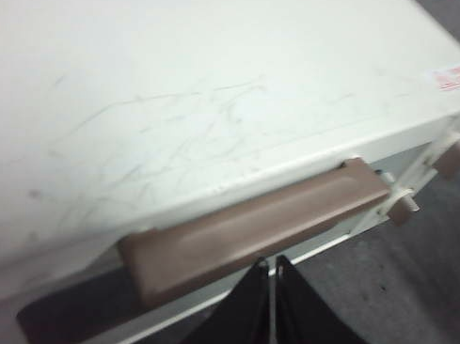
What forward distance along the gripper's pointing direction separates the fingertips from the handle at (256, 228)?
2.2 in more.
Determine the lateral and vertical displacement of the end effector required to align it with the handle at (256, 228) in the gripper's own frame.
It's 0.3 in left and 0.8 in down.
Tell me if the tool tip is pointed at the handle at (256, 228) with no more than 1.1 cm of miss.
nope
